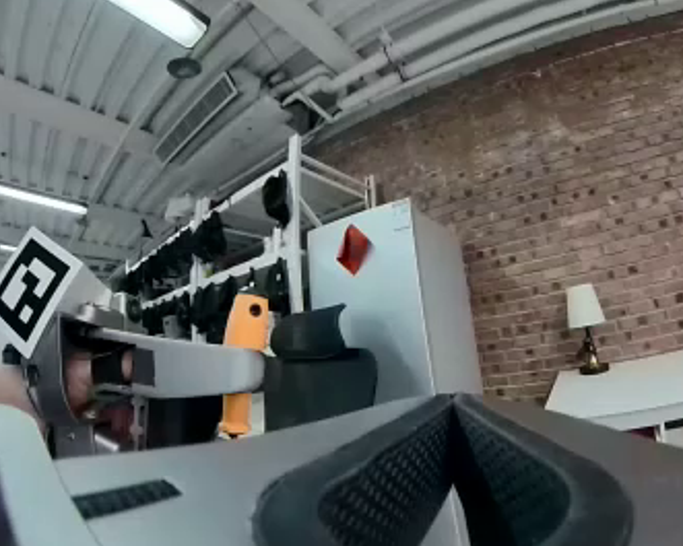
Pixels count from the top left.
Would the point at (x=314, y=326) be farther from the viewpoint than the point at (x=525, y=147)? Reply YES or NO. -> NO
Would the point at (x=312, y=411) be farther from the viewpoint than the point at (x=516, y=122)? Reply YES or NO. -> NO
Would the point at (x=246, y=71) be farther from the viewpoint than the point at (x=624, y=11)? Reply YES or NO. -> YES
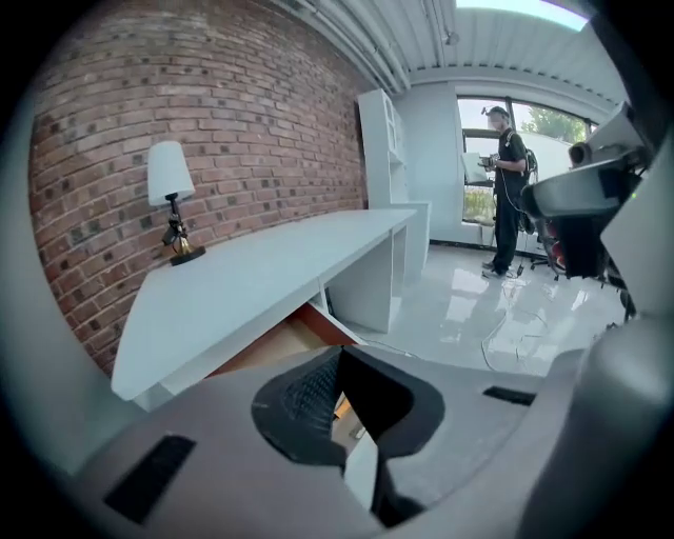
Would the point at (x=322, y=183) be farther from the viewpoint than the point at (x=276, y=253)? Reply YES or NO. -> YES
Would the point at (x=359, y=185) be farther from the viewpoint than the point at (x=342, y=336)? Reply YES or NO. -> YES
Would the point at (x=195, y=228) be farther from the viewpoint than the point at (x=292, y=281)? Reply YES or NO. -> YES
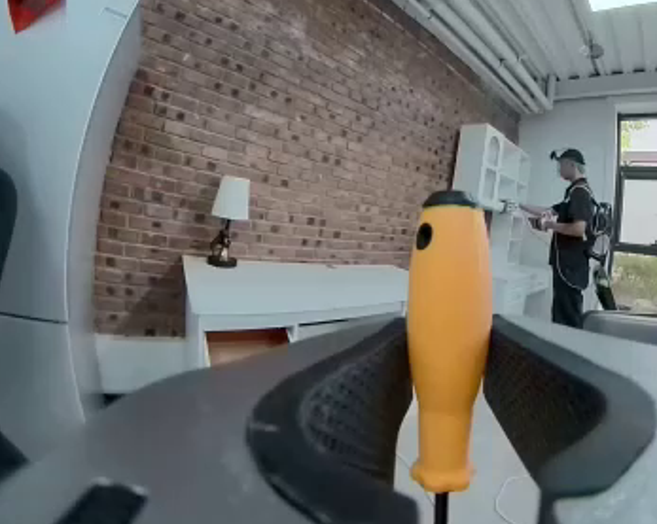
Would the point at (x=349, y=246) be farther from the viewpoint than the point at (x=434, y=301)? Reply YES or NO. -> YES
Would the point at (x=250, y=67) be farther from the viewpoint than the point at (x=514, y=27)? Reply YES or NO. -> NO
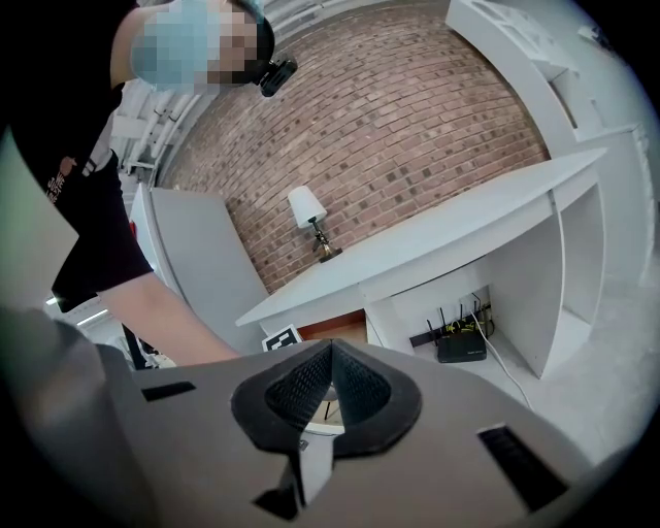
Would the point at (x=272, y=322) be farther from the viewpoint than the point at (x=356, y=183)? Reply YES or NO. -> NO
Would the point at (x=252, y=208) be farther from the viewpoint than the point at (x=402, y=285)? Reply YES or NO. -> YES
